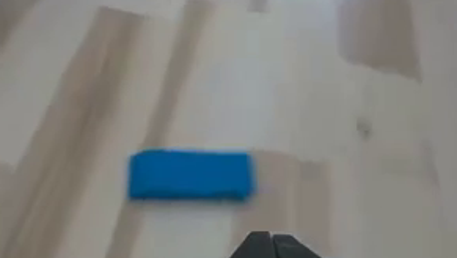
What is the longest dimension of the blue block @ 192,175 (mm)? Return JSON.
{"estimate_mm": 50}
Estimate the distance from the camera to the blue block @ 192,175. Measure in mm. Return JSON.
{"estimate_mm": 203}
